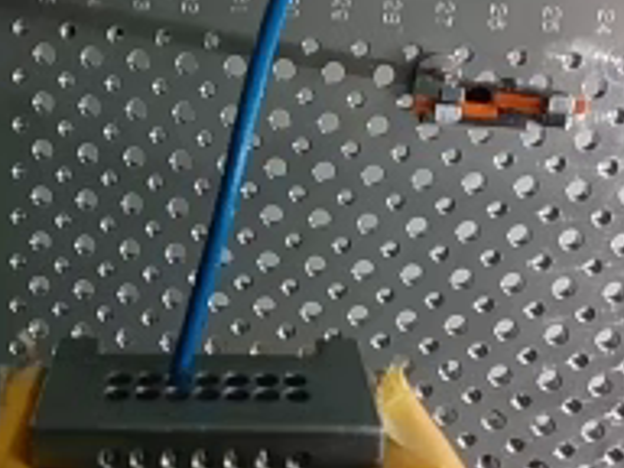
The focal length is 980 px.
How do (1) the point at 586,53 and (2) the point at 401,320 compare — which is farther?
(2) the point at 401,320

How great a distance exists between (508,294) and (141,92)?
0.173 m

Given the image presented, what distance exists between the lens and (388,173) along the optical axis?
0.407 metres

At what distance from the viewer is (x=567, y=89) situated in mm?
401

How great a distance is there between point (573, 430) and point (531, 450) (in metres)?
0.019

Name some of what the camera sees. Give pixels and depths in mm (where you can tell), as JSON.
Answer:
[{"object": "orange-tipped clip", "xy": [489, 102], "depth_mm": 244}, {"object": "connector", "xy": [209, 411]}]

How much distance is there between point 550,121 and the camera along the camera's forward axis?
24.0cm

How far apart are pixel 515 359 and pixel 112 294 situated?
0.173 metres

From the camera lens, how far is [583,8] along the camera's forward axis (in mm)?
394

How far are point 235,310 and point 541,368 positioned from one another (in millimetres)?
130

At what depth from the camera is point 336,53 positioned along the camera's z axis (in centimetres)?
39.9

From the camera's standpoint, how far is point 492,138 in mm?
403

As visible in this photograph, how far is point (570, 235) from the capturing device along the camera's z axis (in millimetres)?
414

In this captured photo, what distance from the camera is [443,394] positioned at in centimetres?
42.6

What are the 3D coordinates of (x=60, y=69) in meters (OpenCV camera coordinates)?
(-0.105, -0.069, 0.401)

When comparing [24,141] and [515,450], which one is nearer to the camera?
[24,141]

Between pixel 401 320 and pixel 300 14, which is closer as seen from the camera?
pixel 300 14

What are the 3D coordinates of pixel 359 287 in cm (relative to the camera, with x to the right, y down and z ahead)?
(2.0, 2.3, 41.7)
